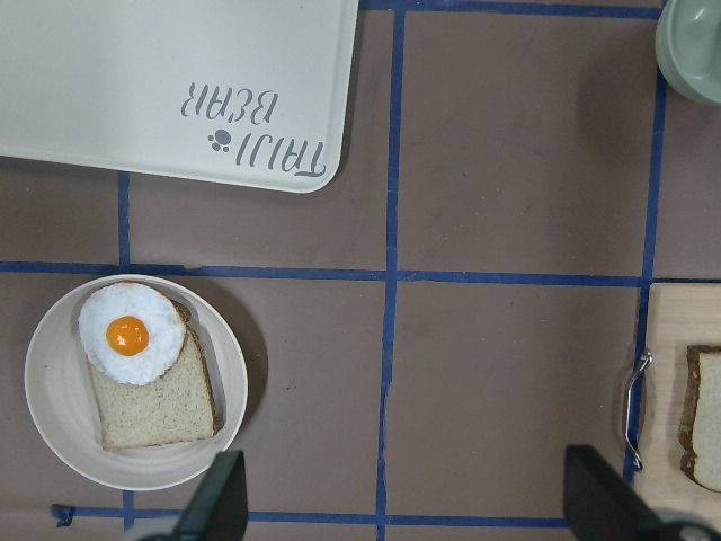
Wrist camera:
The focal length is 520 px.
- end effector to the egg near (131, 327) axial: 29.8 cm
- fingertip plane to the bread near (700, 431): 30.1 cm
- the bread near (700, 431) left-right offset: Right by 29.3 cm
- end effector tip to the wooden cutting board near (684, 310) distance: 42.3 cm
- the egg near (131, 327) left-right relation to gripper: Left
